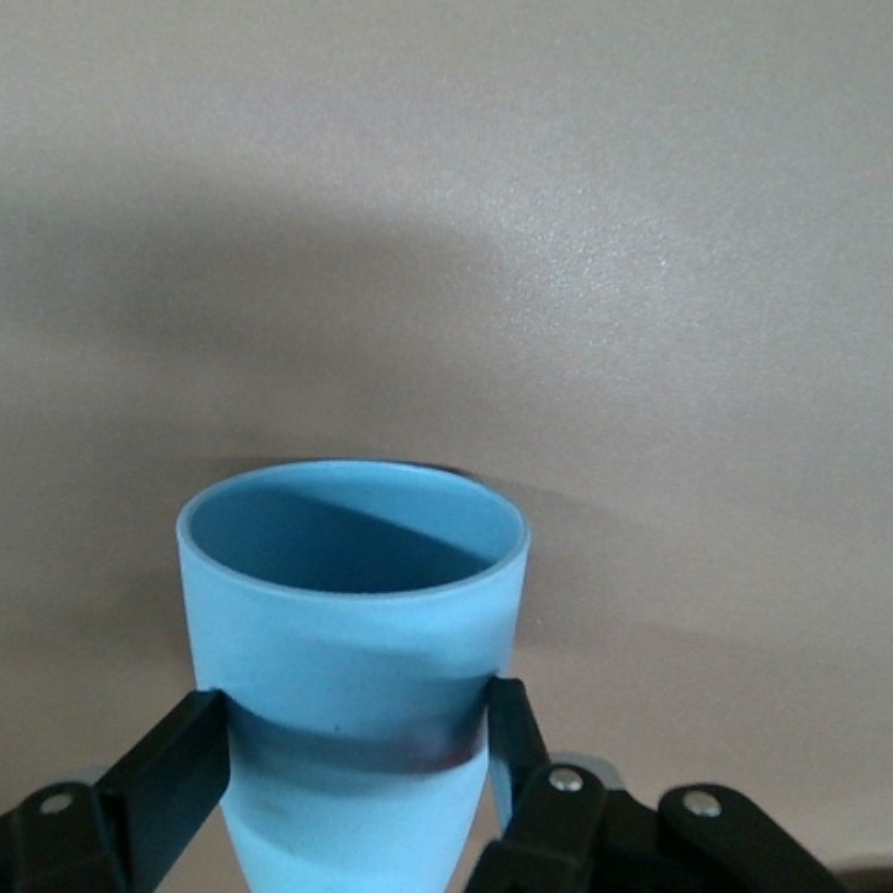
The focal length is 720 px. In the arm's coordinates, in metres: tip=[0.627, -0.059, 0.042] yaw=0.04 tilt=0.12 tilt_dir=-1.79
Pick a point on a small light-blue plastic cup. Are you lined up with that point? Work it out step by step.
Small light-blue plastic cup: pixel (298, 618)
Where the gripper would land: (353, 711)
Offset right in the picture ≈ -0.007 m
Offset up in the picture ≈ 0.036 m
Picture right, in the arm's axes = (cos(yaw), sin(yaw)) = (cos(0.04), sin(0.04)) = (0.999, 0.040)
Picture up, in the arm's axes = (-sin(yaw), cos(yaw)) = (-0.040, 0.999)
Move = offset right × picture right + offset up × picture up = -0.007 × (0.999, 0.040) + 0.036 × (-0.040, 0.999) = (-0.008, 0.036) m
Target = tip + move = (0.627, -0.059) + (-0.008, 0.036) = (0.619, -0.023) m
Distance to move = √((-0.008)² + 0.036²) = 0.037 m
Lined up (within 0.02 m)? 0.037 ≥ 0.02, so no
